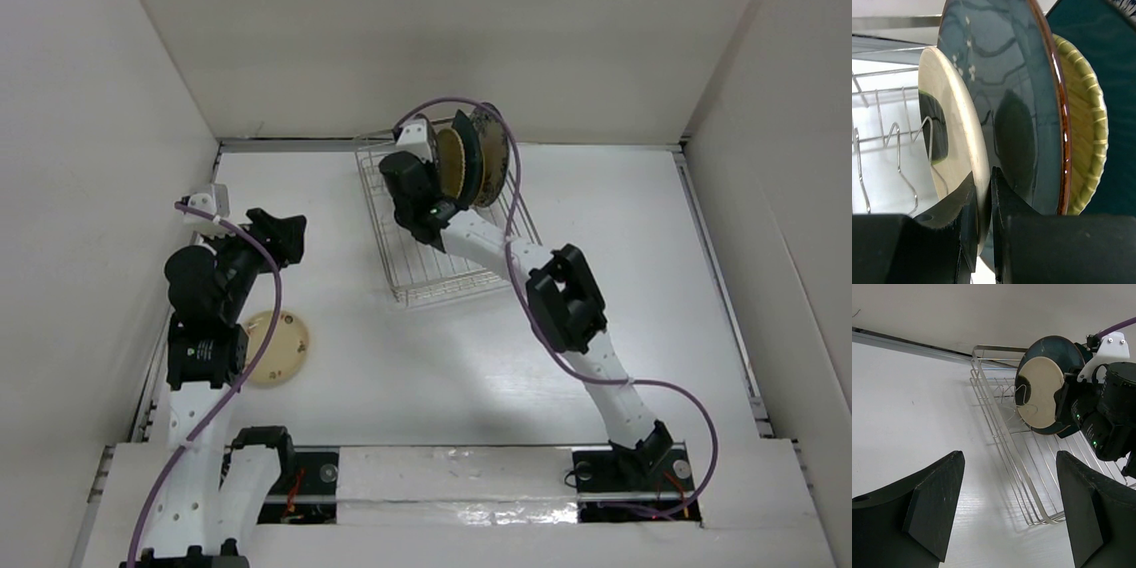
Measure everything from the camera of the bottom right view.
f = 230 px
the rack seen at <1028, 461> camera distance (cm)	52.8
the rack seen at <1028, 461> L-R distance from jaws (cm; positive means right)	3.0
